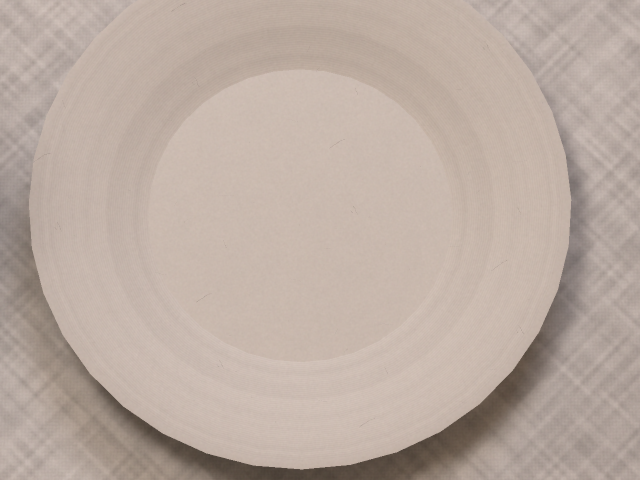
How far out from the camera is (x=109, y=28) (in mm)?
984

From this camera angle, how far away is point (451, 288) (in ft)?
3.193

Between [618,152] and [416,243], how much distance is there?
84mm

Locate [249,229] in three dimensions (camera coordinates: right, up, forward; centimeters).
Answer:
(-2.6, 0.4, 98.1)

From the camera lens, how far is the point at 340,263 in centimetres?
97.8

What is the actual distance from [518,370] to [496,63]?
0.373ft

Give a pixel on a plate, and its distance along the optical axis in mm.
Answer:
(300, 220), 982 mm

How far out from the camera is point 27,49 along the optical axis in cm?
100.3

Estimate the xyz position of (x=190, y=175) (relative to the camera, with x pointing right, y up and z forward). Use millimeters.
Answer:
(-48, 24, 987)

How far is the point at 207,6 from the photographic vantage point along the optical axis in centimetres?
99.2

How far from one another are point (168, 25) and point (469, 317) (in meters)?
0.156

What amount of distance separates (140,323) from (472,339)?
4.74 inches

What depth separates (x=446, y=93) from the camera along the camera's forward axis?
990 mm

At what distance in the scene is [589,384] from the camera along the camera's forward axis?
3.186ft

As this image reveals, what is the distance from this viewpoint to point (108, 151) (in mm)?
981
